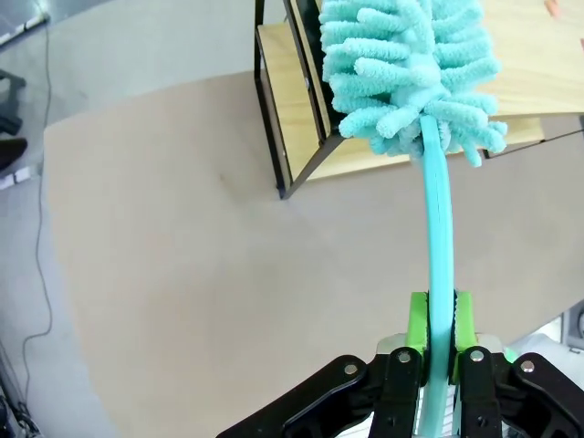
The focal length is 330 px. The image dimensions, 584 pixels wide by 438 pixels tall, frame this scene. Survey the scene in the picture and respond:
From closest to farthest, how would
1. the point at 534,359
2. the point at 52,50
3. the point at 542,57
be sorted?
1. the point at 534,359
2. the point at 542,57
3. the point at 52,50

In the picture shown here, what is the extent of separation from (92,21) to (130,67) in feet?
1.262

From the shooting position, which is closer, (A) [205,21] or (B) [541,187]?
(B) [541,187]

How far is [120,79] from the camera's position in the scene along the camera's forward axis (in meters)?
1.099

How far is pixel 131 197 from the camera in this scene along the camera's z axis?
1.421 ft

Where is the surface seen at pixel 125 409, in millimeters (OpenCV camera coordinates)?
(-270, 270, 415)

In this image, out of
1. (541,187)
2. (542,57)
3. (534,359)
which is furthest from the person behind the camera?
(541,187)

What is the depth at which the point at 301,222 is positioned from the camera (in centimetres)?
51.1

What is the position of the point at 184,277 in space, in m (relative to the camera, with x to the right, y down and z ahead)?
(-0.165, 0.061, 0.454)

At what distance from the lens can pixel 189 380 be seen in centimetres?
44.7

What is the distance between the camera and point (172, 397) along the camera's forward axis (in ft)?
1.434

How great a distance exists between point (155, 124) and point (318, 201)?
27.9 cm

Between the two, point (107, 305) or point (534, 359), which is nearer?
point (534, 359)

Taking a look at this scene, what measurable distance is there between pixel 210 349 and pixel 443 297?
0.415 metres

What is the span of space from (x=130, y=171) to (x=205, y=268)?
18.2 centimetres

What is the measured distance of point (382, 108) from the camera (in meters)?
0.132

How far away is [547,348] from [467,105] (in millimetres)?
795

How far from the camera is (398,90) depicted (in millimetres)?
126

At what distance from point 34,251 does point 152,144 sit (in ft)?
3.348

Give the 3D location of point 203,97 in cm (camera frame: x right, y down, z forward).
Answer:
(-14.6, -21.3, 46.2)

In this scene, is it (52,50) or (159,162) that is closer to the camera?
(159,162)

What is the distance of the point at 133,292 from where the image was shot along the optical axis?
0.431m

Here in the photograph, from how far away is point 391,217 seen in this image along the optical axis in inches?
21.80
